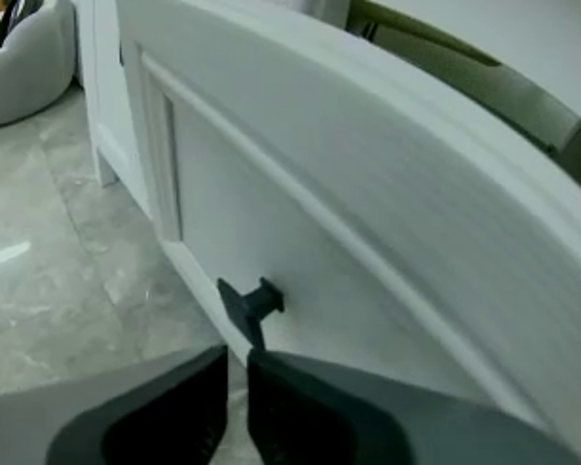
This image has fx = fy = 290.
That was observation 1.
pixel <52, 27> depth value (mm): 745
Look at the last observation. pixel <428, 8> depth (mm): 131
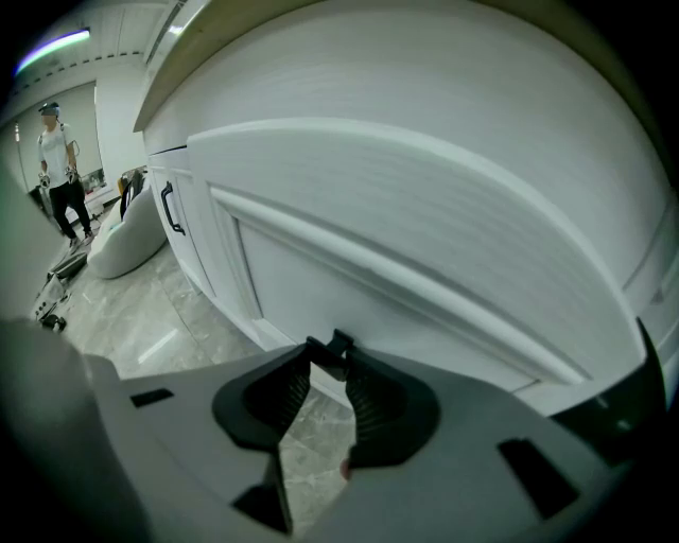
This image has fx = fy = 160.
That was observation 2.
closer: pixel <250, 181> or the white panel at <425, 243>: white panel at <425, 243>
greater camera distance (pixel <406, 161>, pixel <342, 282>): pixel <342, 282>
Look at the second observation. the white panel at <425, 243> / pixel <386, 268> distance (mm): 32
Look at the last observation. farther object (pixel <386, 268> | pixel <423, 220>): pixel <386, 268>
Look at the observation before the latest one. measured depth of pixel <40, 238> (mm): 607
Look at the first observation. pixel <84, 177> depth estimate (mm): 783
